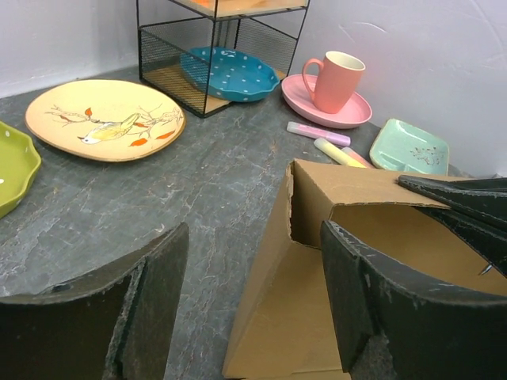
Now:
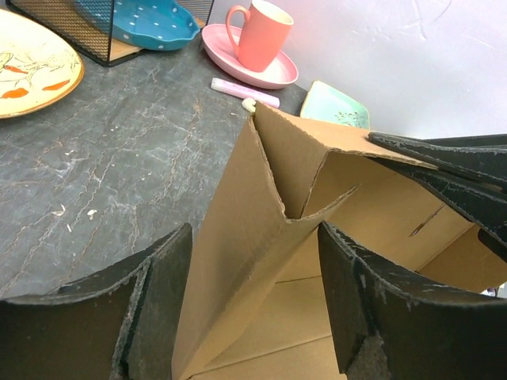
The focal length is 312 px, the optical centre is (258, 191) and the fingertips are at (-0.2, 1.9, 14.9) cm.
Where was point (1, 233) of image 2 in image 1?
[122, 242]
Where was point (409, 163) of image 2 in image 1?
[416, 205]
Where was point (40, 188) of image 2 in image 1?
[148, 210]
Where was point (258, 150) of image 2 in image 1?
[286, 190]
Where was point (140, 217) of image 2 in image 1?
[217, 237]
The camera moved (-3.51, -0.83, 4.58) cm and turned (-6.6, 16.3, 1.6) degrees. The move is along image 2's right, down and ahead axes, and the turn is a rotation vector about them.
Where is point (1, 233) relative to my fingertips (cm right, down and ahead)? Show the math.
Same point in image 1: (122, 242)
Lens distortion: small
Without the rotation = (122, 242) rotated by (6.6, -16.3, -1.6) degrees = (2, 217)
Disparity in y = 217 - 233 = -16 px
Pixels from centre = 217 - 191 = 26 px
Depth = (focal length × move down - pixels from centre × move ahead) / disparity = (312 × (-0.83) - 26 × 4.58) / (-16) = (-258.96 - 119.08) / (-16) = -378.04 / (-16) = 23.6 cm
Right of the camera ≈ -19.7 cm
Down from the camera ≈ 3.3 cm
Offset = (right, down, depth) - fingertips = (-19.7, 3.3, 23.6) - (-0.2, 1.9, 14.9) = (-19.5, 1.4, 8.7) cm
Between the fingers? no
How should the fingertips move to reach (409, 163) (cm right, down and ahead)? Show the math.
Same point in image 1: (416, 205)
Lens distortion: small
Without the rotation = (416, 205) rotated by (6.6, -16.3, -1.6) degrees = (316, 166)
Disparity in x = 316 - 409 = -93 px
Pixels from centre = 316 - 258 = 58 px
Depth = (focal length × move right - pixels from centre × move ahead) / disparity = (312 × (-3.51) - 58 × 4.58) / (-93) = (-1095.12 - 265.64) / (-93) = -1360.76 / (-93) = 14.6 cm
Right of the camera = (x - centre x) × depth / focal length = (409 - 258) × 14.6 / 312 = 7.1 cm
Down from the camera = (y - centre y) × depth / focal length = (163 - 191) × 14.6 / 312 = -1.3 cm
Offset = (right, down, depth) - fingertips = (7.1, -1.3, 14.6) - (-0.2, 1.9, 14.9) = (7.3, -3.2, -0.3) cm
Between the fingers? no
